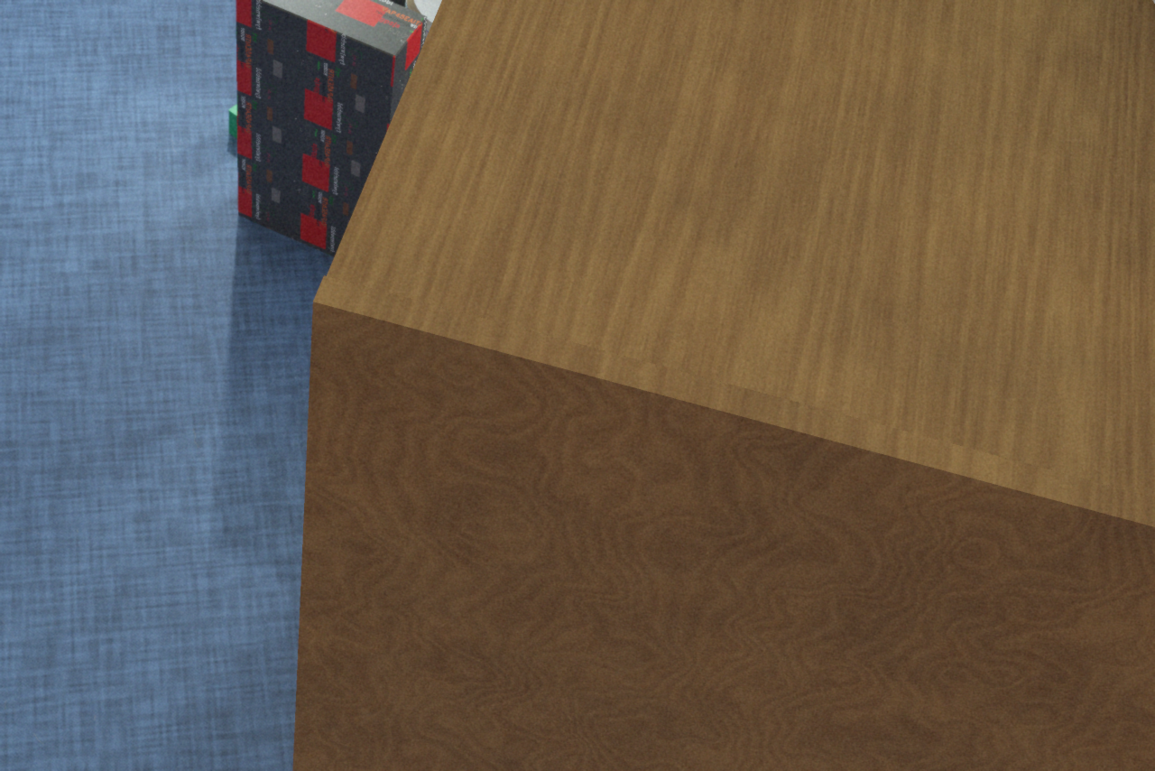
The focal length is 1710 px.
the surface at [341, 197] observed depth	102.6 centimetres
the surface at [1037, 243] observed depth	46.0 centimetres
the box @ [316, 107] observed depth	97.8 centimetres
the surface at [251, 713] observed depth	88.0 centimetres
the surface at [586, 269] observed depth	43.0 centimetres
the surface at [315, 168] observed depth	101.6 centimetres
